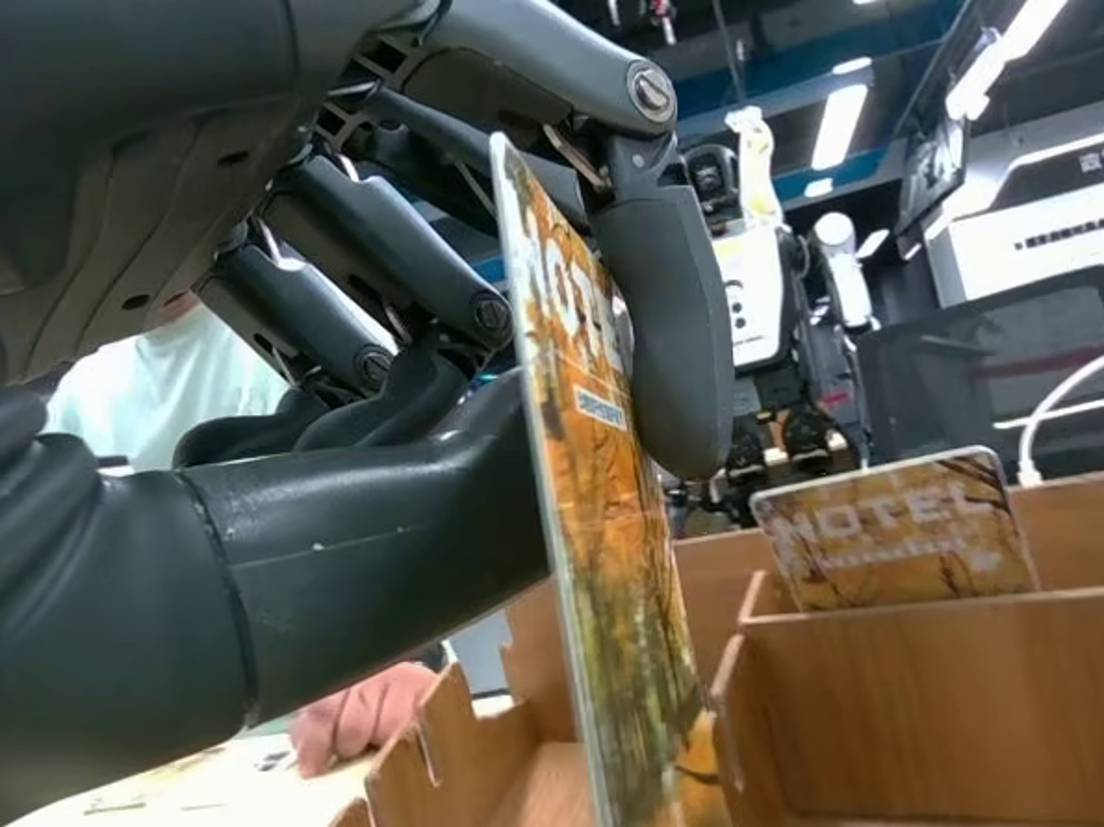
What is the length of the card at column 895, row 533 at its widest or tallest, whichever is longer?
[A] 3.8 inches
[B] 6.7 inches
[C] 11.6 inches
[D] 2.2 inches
[D]
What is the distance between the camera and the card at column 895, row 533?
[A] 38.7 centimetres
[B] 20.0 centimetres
[B]
